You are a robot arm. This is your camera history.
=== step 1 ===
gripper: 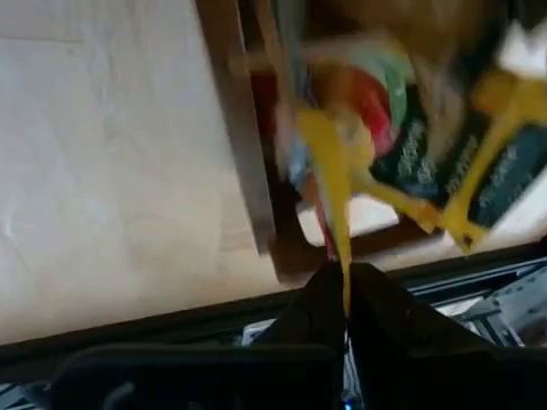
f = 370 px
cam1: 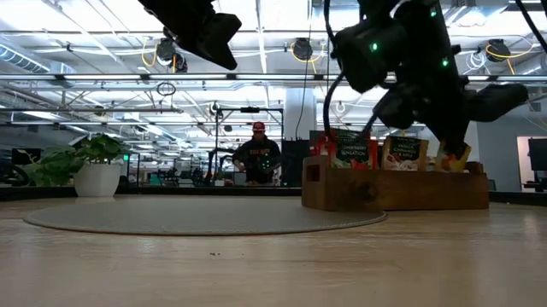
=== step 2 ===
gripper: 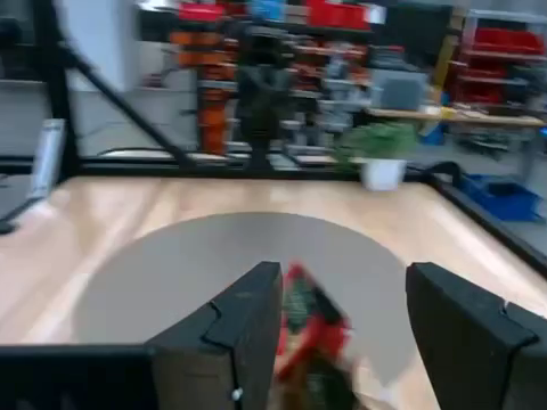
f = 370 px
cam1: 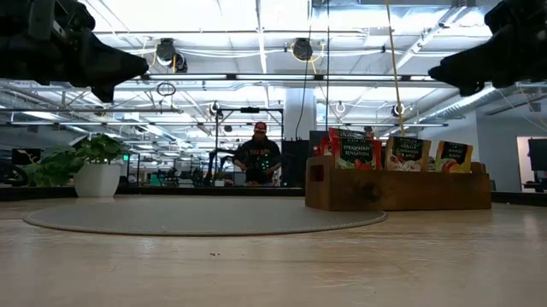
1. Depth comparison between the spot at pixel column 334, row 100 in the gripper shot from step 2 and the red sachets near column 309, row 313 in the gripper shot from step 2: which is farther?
the spot at pixel column 334, row 100 in the gripper shot from step 2
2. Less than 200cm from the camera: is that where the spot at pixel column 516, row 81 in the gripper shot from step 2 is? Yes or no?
no
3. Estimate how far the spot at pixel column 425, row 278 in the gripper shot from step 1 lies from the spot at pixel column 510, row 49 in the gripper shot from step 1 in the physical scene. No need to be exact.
21cm
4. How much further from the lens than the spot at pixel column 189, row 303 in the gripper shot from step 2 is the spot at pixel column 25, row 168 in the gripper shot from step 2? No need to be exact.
36cm
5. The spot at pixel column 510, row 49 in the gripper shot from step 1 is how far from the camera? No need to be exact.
16cm
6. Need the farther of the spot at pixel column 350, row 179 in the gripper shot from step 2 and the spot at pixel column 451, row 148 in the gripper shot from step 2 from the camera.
the spot at pixel column 451, row 148 in the gripper shot from step 2
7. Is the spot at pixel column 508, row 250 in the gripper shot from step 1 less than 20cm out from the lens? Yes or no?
no
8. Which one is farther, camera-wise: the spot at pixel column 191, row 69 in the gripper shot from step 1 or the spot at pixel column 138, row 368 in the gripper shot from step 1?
the spot at pixel column 191, row 69 in the gripper shot from step 1
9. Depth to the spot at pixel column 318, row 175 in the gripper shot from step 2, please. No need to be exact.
77cm
